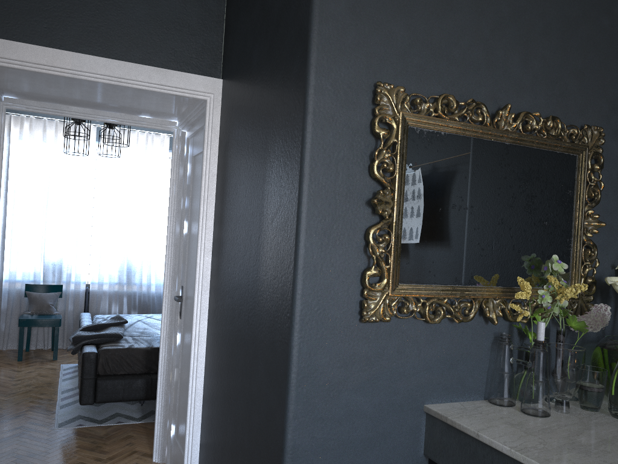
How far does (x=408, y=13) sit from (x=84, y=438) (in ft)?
11.7

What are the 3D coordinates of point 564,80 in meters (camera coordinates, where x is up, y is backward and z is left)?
(0.62, -2.06, -0.99)

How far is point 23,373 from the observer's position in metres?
5.38

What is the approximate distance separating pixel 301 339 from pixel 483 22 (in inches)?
50.4

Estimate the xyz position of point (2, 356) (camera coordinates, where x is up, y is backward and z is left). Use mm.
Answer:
(-1301, -6031, 3452)

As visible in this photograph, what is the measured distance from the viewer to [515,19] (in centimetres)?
196

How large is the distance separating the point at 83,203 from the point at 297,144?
18.5 feet

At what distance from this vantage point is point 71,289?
6.61 meters

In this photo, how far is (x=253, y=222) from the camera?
80.7 inches

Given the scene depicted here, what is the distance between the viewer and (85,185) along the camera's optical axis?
260 inches

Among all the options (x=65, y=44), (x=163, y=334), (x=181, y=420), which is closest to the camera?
(x=65, y=44)

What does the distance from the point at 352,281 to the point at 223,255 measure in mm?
894

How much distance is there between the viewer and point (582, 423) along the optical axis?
1.74 m

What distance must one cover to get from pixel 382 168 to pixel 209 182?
3.76 feet

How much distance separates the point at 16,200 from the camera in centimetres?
629

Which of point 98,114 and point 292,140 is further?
point 98,114

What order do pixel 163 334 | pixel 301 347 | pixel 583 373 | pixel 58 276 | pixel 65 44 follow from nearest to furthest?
1. pixel 301 347
2. pixel 583 373
3. pixel 65 44
4. pixel 163 334
5. pixel 58 276

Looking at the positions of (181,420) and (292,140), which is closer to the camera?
(292,140)

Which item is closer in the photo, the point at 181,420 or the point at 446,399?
the point at 446,399

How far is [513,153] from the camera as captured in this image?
1941mm

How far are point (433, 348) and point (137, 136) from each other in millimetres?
5876

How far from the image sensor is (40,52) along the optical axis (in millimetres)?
2320

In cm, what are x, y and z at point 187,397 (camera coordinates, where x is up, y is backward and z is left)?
(-78, -265, 60)
